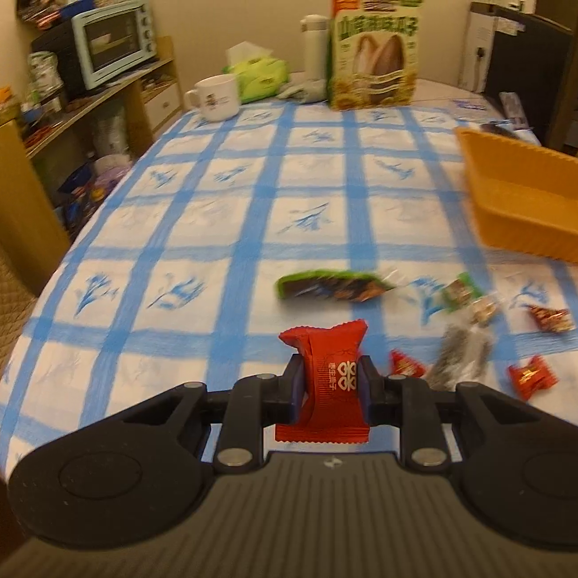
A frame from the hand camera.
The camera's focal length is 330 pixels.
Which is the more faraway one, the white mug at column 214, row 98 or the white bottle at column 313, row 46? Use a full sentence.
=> Depth comparison of the white mug at column 214, row 98 and the white bottle at column 313, row 46: the farther is the white bottle.
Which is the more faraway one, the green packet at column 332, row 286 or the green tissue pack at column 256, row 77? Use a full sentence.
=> Depth comparison of the green packet at column 332, row 286 and the green tissue pack at column 256, row 77: the farther is the green tissue pack.
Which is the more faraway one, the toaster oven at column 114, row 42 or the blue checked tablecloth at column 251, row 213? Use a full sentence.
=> Depth comparison of the toaster oven at column 114, row 42 and the blue checked tablecloth at column 251, row 213: the farther is the toaster oven.
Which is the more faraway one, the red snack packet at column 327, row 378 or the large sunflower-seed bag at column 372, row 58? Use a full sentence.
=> Depth comparison of the red snack packet at column 327, row 378 and the large sunflower-seed bag at column 372, row 58: the farther is the large sunflower-seed bag.
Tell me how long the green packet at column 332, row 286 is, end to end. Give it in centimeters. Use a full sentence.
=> At full length, the green packet at column 332, row 286 measures close to 10.2cm.
